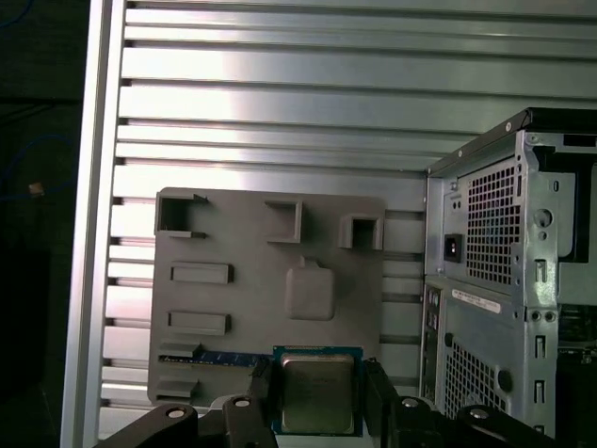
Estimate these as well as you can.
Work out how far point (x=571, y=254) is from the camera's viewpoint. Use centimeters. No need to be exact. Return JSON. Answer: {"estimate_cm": 19}
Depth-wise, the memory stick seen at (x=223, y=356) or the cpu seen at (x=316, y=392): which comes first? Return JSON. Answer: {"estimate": "cpu"}
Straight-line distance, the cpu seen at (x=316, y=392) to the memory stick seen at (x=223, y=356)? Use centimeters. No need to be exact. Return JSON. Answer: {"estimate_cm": 22}
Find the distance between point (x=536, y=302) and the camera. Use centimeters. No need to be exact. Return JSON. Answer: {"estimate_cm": 18}
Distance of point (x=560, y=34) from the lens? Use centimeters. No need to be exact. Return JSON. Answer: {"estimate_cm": 36}
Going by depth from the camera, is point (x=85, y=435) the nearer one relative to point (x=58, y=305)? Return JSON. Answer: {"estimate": true}
